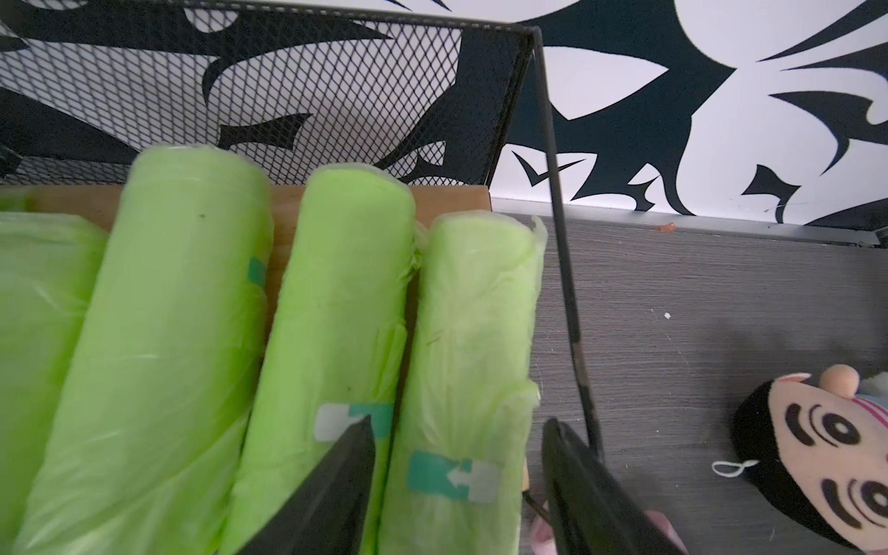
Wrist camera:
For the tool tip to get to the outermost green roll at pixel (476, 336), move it 0.3 inches to the right, 0.8 inches up and 0.9 inches forward.
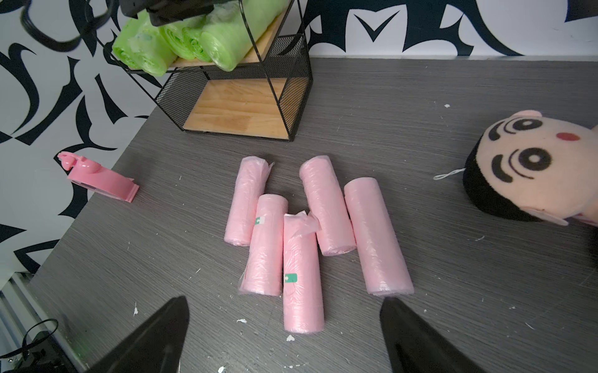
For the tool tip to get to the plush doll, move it 9.2 inches to the right, 0.6 inches up and 5.0 inches forward.
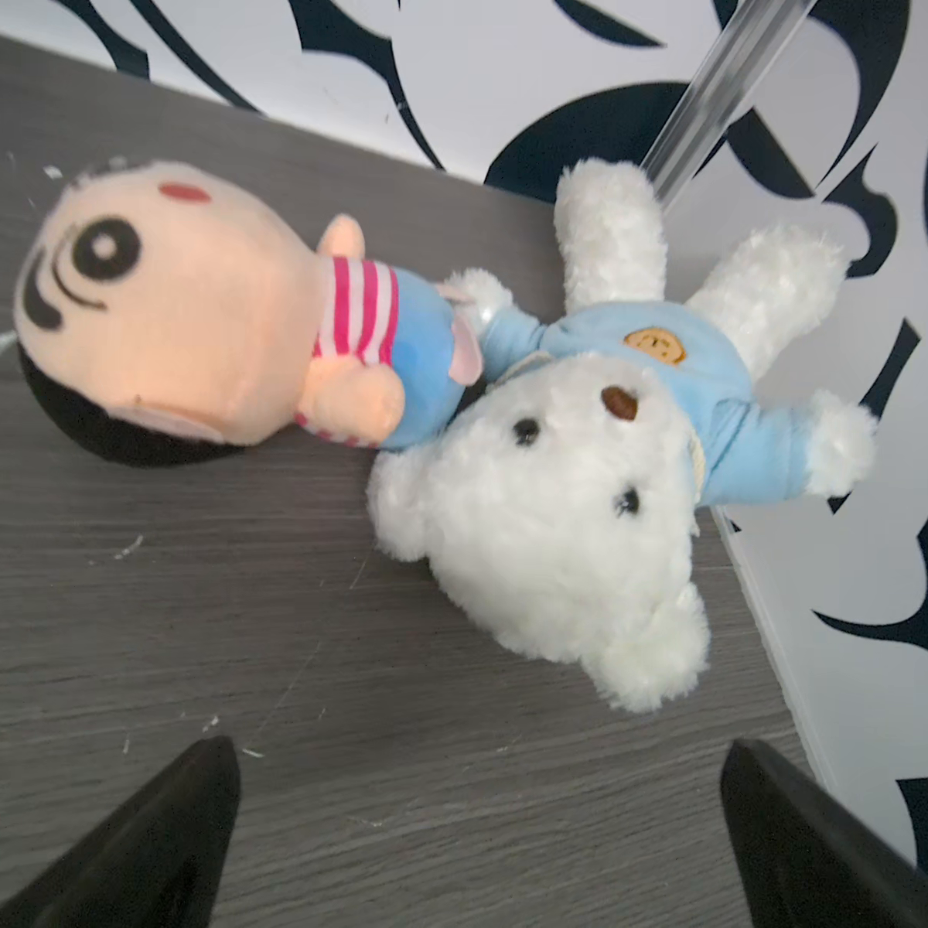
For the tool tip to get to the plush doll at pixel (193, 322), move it 3.6 inches to the left, 2.1 inches up and 3.8 inches forward.
